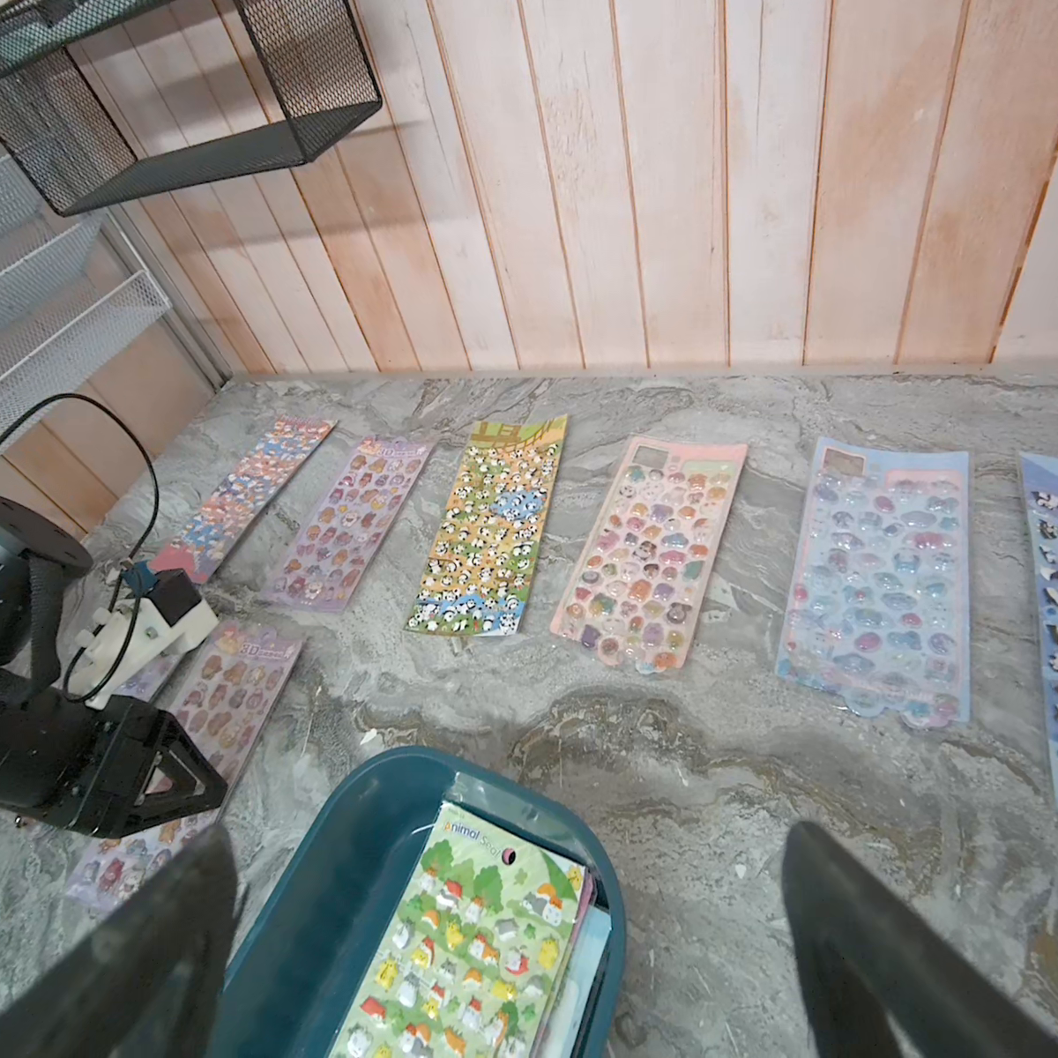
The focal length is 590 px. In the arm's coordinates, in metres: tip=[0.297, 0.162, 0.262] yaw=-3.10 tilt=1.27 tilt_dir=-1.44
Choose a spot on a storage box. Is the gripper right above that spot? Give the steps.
Storage box: pixel (333, 853)
Going straight down, the gripper lands at: (681, 1056)
Gap right in the picture: about -0.159 m
Gap up in the picture: about 0.075 m
Picture right, in the arm's axes = (cos(yaw), sin(yaw)) = (cos(-3.10), sin(-3.10)) = (-0.999, -0.042)
Picture up, in the arm's axes = (-sin(yaw), cos(yaw)) = (0.042, -0.999)
Move = gap right * picture right + gap up * picture up = -0.159 * (-0.999, -0.042) + 0.075 * (0.042, -0.999) = (0.162, -0.068) m
New position = tip + move = (0.297, 0.162) + (0.162, -0.068) = (0.459, 0.094) m
Distance to move = sqrt(0.162^2 + (-0.068)^2) = 0.176 m
Lined up (within 0.02 m)? 0.176 >= 0.02, so no
